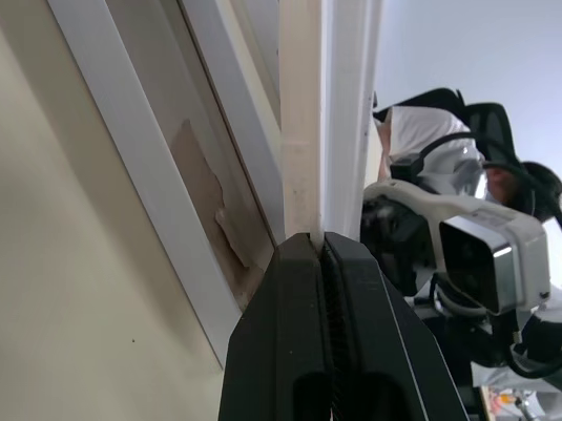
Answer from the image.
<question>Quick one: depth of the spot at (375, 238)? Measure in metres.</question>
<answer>Around 0.250 m</answer>
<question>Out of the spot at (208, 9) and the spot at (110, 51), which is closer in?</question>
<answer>The spot at (110, 51)</answer>
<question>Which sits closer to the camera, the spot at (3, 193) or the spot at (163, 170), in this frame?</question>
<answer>The spot at (3, 193)</answer>
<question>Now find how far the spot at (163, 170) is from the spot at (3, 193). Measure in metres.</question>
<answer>Around 0.062 m</answer>
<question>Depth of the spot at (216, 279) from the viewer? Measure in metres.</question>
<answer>Around 0.188 m</answer>
